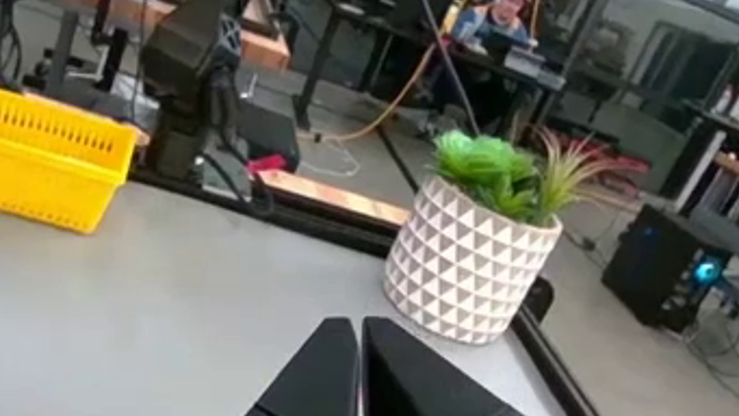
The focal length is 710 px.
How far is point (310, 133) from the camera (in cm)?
390.5
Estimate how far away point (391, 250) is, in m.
0.676
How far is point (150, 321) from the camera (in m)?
0.492
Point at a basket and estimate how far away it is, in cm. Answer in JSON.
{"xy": [33, 154], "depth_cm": 51.5}
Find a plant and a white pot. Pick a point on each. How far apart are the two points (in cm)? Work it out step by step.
Plant: pixel (523, 187), depth ≈ 62.0 cm
White pot: pixel (467, 258), depth ≈ 60.3 cm
Difference in the image plane ≈ 8.2 cm
Depth difference = 62.0 − 60.3 = 1.7 cm
Straight-line distance = √(difference in the image plane² + depth difference²) = √(8.2² + 1.7²) = 8.4 cm
